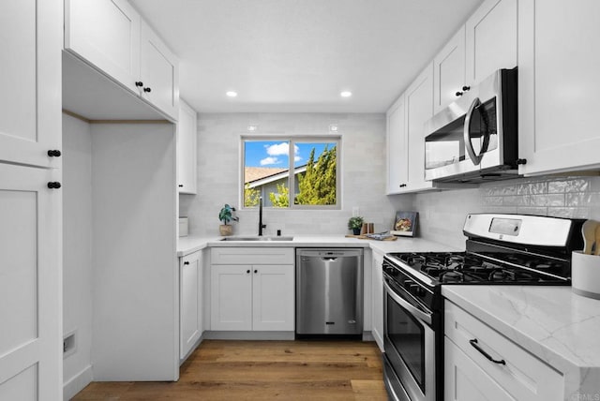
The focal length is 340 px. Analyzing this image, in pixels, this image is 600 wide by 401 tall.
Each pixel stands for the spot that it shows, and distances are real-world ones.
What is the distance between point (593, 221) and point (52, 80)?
2055 mm

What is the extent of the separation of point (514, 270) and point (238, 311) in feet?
7.40

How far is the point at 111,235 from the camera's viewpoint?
242 centimetres

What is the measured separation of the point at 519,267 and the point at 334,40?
66.2 inches

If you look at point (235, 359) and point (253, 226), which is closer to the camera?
point (235, 359)

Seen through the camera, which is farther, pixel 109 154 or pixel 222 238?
pixel 222 238

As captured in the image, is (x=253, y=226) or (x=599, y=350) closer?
(x=599, y=350)

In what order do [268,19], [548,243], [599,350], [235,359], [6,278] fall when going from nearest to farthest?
1. [599,350]
2. [6,278]
3. [548,243]
4. [268,19]
5. [235,359]

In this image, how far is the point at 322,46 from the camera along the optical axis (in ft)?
7.43

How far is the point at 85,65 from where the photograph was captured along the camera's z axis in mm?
1439

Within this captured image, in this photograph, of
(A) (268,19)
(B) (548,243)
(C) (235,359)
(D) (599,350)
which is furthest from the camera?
(C) (235,359)

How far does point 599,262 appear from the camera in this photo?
116 centimetres

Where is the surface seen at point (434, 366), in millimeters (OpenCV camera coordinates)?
(576, 712, 1469)

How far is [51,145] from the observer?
1.18 metres

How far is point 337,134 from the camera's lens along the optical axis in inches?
152

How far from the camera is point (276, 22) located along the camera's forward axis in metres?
1.98

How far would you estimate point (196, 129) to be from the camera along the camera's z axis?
150 inches

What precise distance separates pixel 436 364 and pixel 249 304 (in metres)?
1.98

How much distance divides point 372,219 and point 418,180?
1166mm

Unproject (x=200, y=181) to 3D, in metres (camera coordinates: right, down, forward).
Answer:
(-1.12, -0.22, 3.86)

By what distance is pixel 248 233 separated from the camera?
3.83 metres

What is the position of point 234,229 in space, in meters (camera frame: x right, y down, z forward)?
(-0.73, 0.32, 3.84)

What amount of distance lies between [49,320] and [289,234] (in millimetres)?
2774
